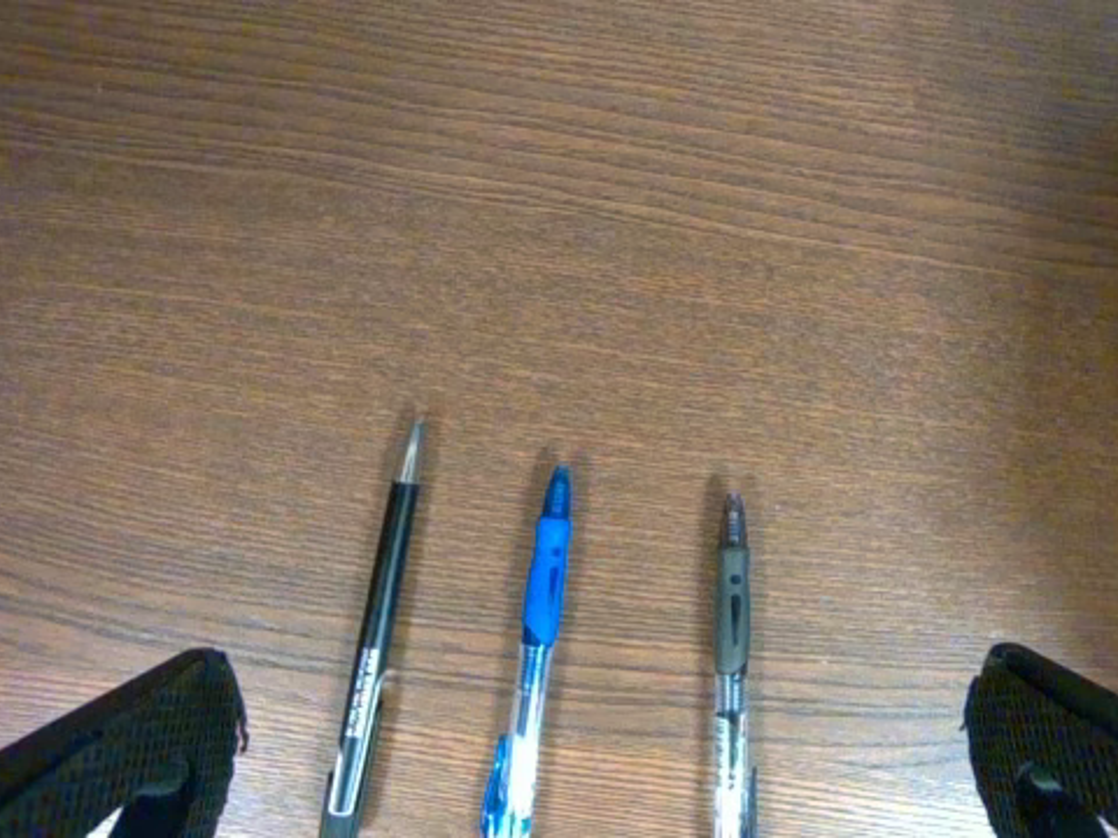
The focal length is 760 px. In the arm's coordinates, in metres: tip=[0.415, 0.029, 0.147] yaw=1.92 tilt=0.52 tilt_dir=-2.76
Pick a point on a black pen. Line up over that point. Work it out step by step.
Black pen: pixel (364, 701)
Where the gripper would land: (621, 550)
Gap right in the picture ≈ -0.082 m
Gap up in the picture ≈ -0.049 m
Picture right, in the arm's axes = (cos(yaw), sin(yaw)) = (cos(1.92), sin(1.92)) = (-0.342, 0.940)
Picture up, in the arm's axes = (-sin(yaw), cos(yaw)) = (-0.940, -0.342)
Move = gap right × picture right + gap up × picture up = -0.082 × (-0.342, 0.940) + (-0.049) × (-0.940, -0.342) = (0.074, -0.060) m
Target = tip + move = (0.415, 0.029) + (0.074, -0.060) = (0.489, -0.031) m
Length of the move = √(0.074² + (-0.060)²) = 0.095 m
Already lined up (within 0.02 m)? 0.095 ≥ 0.02, so no
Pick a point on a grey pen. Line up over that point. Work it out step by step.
Grey pen: pixel (732, 597)
Where the gripper would land: (621, 550)
Gap right in the picture ≈ 0.035 m
Gap up in the picture ≈ -0.014 m
Picture right, in the arm's axes = (cos(yaw), sin(yaw)) = (cos(1.92), sin(1.92)) = (-0.342, 0.940)
Picture up, in the arm's axes = (-sin(yaw), cos(yaw)) = (-0.940, -0.342)
Move = gap right × picture right + gap up × picture up = 0.035 × (-0.342, 0.940) + (-0.014) × (-0.940, -0.342) = (0.001, 0.038) m
Target = tip + move = (0.415, 0.029) + (0.001, 0.038) = (0.416, 0.067) m
Length of the move = √(0.001² + 0.038²) = 0.038 m
Already lined up (within 0.02 m)? 0.038 ≥ 0.02, so no
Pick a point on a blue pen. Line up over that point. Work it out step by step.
Blue pen: pixel (513, 769)
Where the gripper would land: (621, 550)
Gap right in the picture ≈ -0.034 m
Gap up in the picture ≈ -0.071 m
Picture right, in the arm's axes = (cos(yaw), sin(yaw)) = (cos(1.92), sin(1.92)) = (-0.342, 0.940)
Picture up, in the arm's axes = (-sin(yaw), cos(yaw)) = (-0.940, -0.342)
Move = gap right × picture right + gap up × picture up = -0.034 × (-0.342, 0.940) + (-0.071) × (-0.940, -0.342) = (0.078, -0.008) m
Target = tip + move = (0.415, 0.029) + (0.078, -0.008) = (0.493, 0.021) m
Length of the move = √(0.078² + (-0.008)²) = 0.078 m
Already lined up (within 0.02 m)? 0.078 ≥ 0.02, so no
